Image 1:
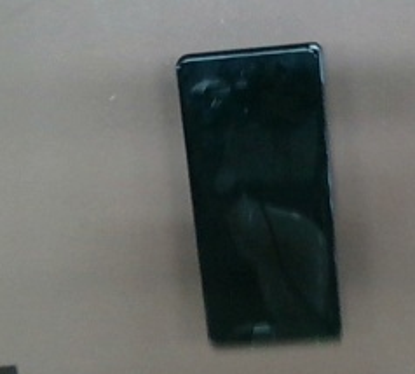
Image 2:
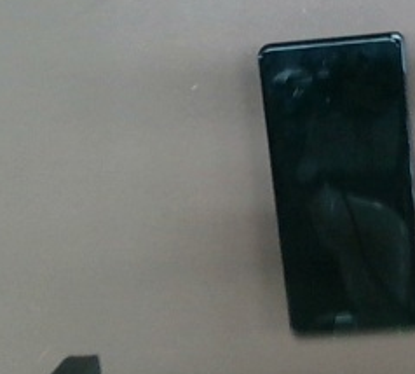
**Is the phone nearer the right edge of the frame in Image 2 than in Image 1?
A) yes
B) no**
A) yes

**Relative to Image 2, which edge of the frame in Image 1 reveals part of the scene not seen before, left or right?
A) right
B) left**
A) right

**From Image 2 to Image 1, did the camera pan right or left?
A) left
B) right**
B) right

